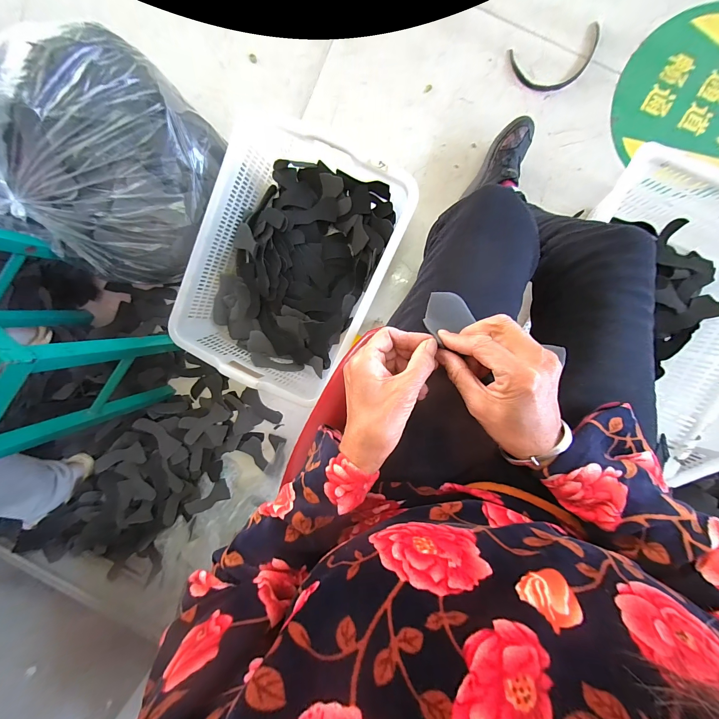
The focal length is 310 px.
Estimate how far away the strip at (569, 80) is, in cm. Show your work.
Opposite edges: (509, 65), (600, 35)
Physical size ≈ 21.2 cm
Apparent size = √((600 − 509)² + (65 − 35)²) = 96 px
Depth = focal length × physical size / apparent size = 310 × 21.2 / 96 = 68.5 cm
